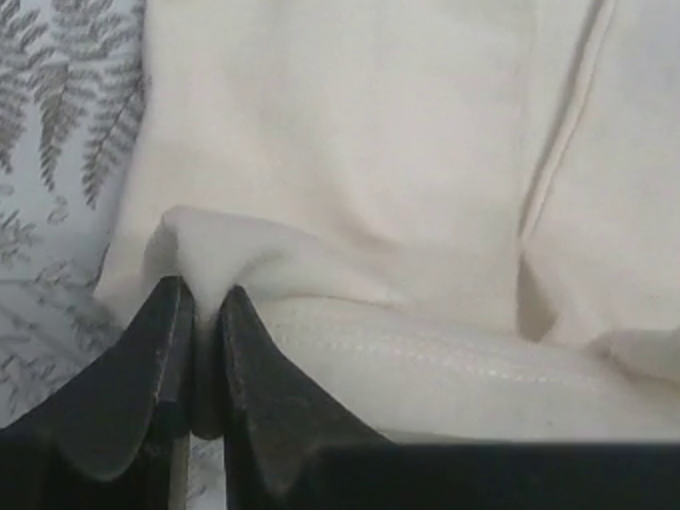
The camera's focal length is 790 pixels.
**Find the depth of point (103, 397). Tell me briefly.**
8.7 cm, roughly.

**Tell me which of point (511, 289) and point (353, 485) sits nearer to the lens. Answer in a sentence.**
The closer one is point (353, 485).

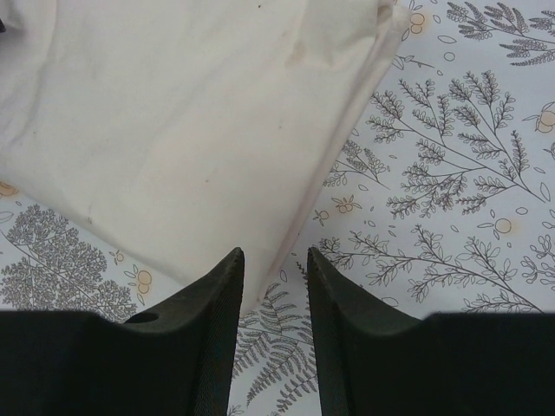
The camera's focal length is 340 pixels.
**Find the depth of point (75, 255). Tell me briefly.**
25.5 cm, roughly.

